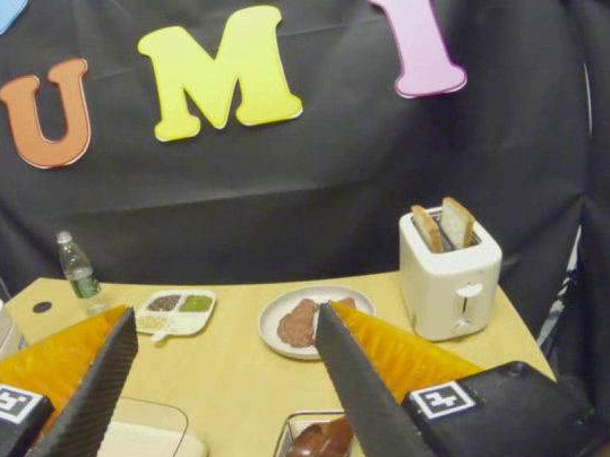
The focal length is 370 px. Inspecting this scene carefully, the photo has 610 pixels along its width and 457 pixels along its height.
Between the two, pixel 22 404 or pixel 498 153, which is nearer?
pixel 22 404

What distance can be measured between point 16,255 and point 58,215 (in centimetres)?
25.2

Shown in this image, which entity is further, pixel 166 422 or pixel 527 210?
pixel 527 210

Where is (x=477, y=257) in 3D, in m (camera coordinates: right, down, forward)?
(0.240, 0.053, 0.467)

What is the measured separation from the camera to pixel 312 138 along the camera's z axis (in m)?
0.79

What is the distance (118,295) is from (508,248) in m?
1.00

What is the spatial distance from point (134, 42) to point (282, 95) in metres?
0.40

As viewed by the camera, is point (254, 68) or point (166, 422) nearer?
point (166, 422)

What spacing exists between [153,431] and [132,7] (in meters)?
1.00

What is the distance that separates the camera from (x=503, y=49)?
693 mm

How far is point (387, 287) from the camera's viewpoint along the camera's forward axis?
70.5cm

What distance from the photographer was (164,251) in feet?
2.95

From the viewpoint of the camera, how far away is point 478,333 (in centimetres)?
52.2

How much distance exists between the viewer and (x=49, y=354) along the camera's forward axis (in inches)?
3.69

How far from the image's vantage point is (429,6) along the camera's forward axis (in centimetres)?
66.6

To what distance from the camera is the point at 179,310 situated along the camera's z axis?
2.304 ft

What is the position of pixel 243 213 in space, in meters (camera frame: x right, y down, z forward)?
(-0.143, -0.040, 0.856)

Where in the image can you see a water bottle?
(77,272)
